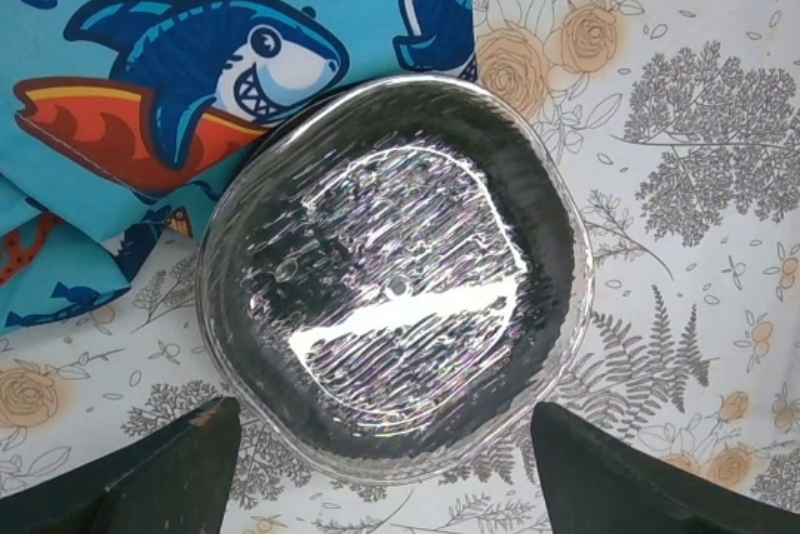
- Gripper needs clearance from the shark cloth at (76, 146). Right or left?
= right
- Compared to the dark grey plate at (394, 272), does the shark cloth at (76, 146) lie to the left or the right in this wrist-camera image?
= left
- In image coordinates, must the shark cloth at (76, 146) move up or down to reach the dark grey plate at (394, 272)?
= down
- If the robot picked up the dark grey plate at (394, 272) and carried it to the shark cloth at (76, 146), would that object end up farther from the camera or closer to it than where it started?
= closer
